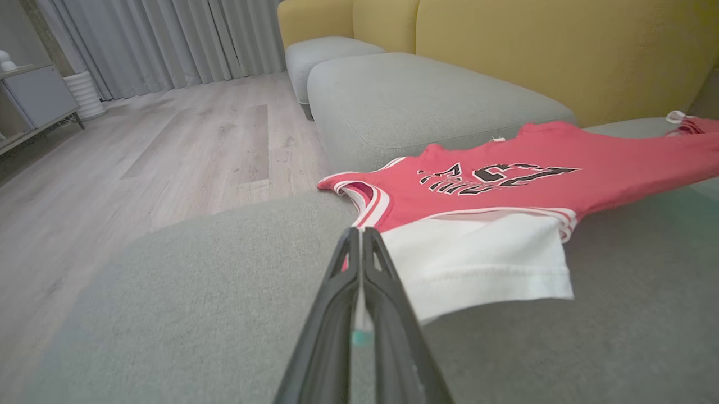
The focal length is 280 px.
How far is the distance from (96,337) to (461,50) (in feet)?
4.324

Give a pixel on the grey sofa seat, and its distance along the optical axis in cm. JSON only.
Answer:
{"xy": [225, 313], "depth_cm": 23.0}

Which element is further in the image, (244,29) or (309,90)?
(244,29)

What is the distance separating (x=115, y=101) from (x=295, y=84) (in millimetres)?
2448

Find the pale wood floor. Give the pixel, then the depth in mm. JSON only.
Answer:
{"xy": [140, 168], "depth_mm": 1378}

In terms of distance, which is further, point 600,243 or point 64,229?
point 64,229

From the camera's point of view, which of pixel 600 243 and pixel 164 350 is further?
pixel 600 243

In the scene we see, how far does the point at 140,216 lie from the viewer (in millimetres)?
1024

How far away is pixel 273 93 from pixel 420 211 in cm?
244.0

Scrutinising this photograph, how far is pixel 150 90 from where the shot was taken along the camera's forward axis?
2.909 metres

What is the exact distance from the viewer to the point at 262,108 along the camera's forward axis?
2029 mm

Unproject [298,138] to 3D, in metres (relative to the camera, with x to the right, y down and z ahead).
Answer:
(-0.329, -0.410, 1.495)

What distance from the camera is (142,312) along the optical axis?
245mm

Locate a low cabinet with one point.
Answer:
(40,96)

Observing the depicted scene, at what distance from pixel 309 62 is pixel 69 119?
233.4 centimetres

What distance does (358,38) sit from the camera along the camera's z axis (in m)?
2.248

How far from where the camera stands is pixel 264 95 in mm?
2332

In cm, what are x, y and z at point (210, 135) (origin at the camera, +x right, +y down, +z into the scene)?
(-90.3, -47.7, 165.2)

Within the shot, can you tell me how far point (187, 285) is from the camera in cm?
26.3

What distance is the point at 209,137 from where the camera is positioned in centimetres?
163.8
